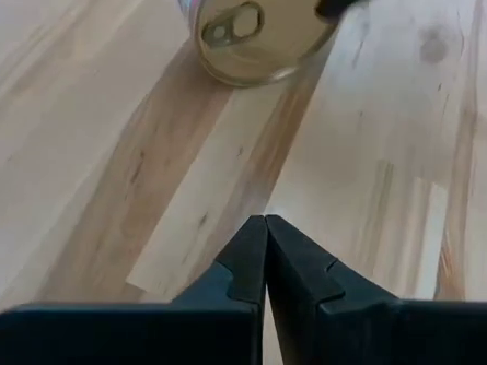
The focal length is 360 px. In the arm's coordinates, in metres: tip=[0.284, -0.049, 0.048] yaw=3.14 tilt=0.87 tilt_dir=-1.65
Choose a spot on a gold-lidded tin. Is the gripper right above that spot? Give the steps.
Gold-lidded tin: pixel (258, 30)
Spot straight below the gripper: (245, 279)
Offset right in the image: about 0.004 m
Offset up in the image: about 0.122 m
Image right, in the arm's axes = (cos(yaw), sin(yaw)) = (cos(3.14), sin(3.14)) = (-1.000, 0.002)
Image up, in the arm's axes = (-sin(yaw), cos(yaw)) = (-0.002, -1.000)
Move = offset right * image right + offset up * image up = 0.004 * (-1.000, 0.002) + 0.122 * (-0.002, -1.000) = (-0.004, -0.122) m
New position = tip + move = (0.284, -0.049) + (-0.004, -0.122) = (0.280, -0.171) m
Distance to move = sqrt((-0.004)^2 + (-0.122)^2) = 0.122 m
Lined up (within 0.02 m)? 0.122 >= 0.02, so no
